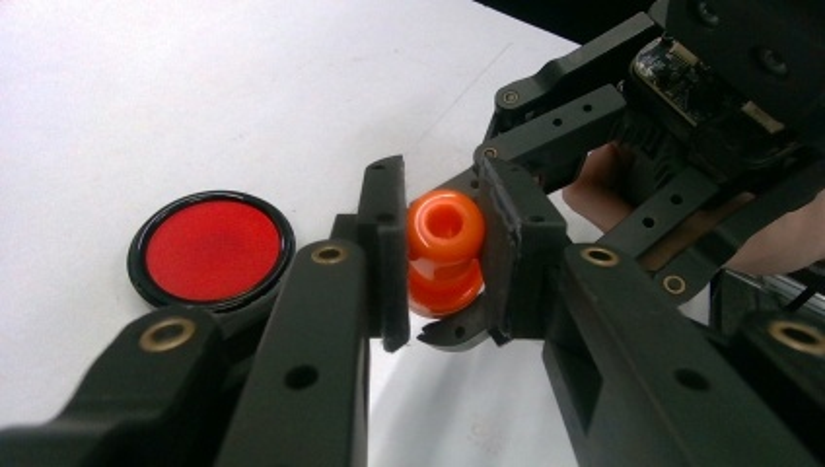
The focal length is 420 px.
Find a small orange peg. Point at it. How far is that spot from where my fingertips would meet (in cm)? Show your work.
Where the fingertips would meet: at (431, 215), depth ≈ 10.8 cm
Small orange peg: at (444, 220), depth ≈ 10.5 cm
Forward = object depth − fingertip depth = 10.5 − 10.8 = -0.3 cm
Right of the fingertips ≈ 0.3 cm
Down from the fingertips ≈ 0.1 cm
Distance = √(forward² + right² + down²) = √((-0.3)² + 0.3² + 0.1²) = 0.4 cm
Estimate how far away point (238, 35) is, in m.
0.317
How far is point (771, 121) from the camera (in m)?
0.112
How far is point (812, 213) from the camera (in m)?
0.142
